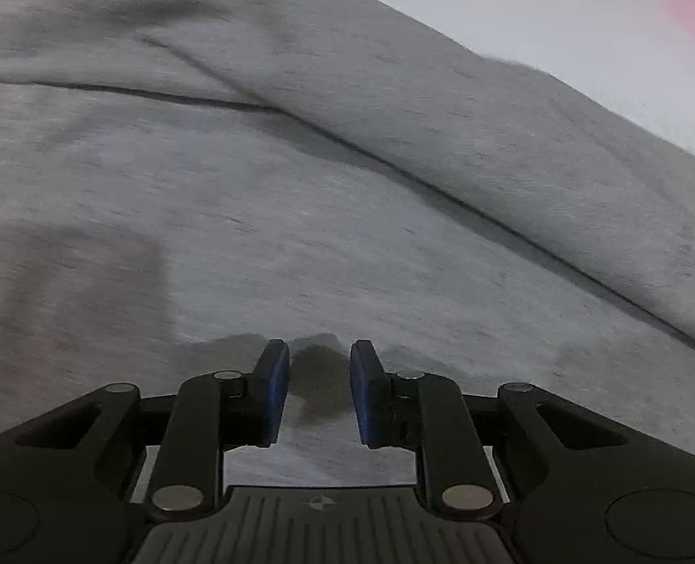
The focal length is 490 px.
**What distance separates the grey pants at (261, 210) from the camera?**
17.6 cm.

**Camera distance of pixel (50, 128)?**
17.7 cm.

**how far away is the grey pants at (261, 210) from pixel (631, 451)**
14.4 cm.

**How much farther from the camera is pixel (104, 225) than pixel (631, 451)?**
10.0 cm.

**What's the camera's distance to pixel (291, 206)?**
17.8 cm.

